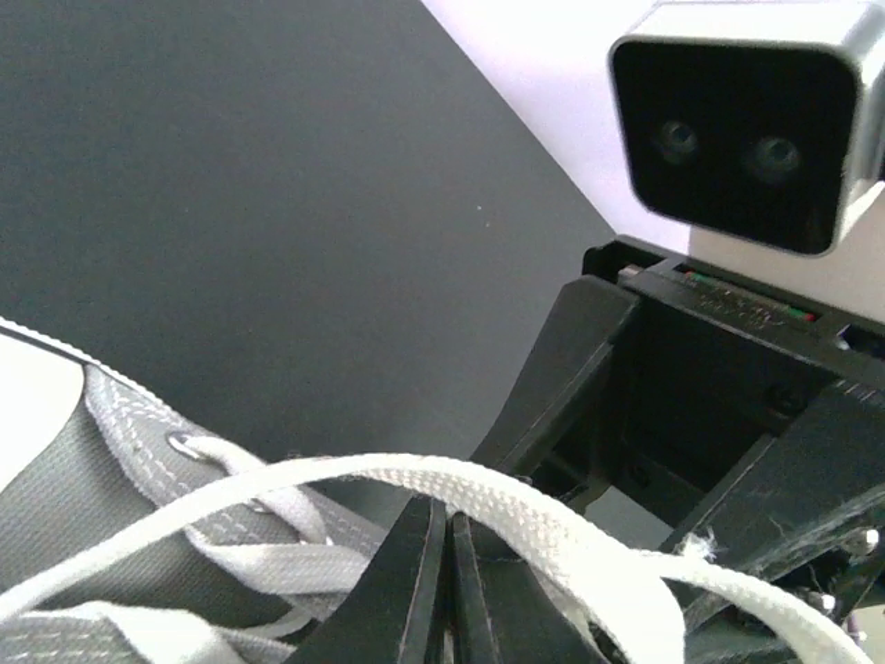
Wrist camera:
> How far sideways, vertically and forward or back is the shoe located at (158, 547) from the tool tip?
5.2 cm to the left, 0.5 cm down, 0.2 cm back
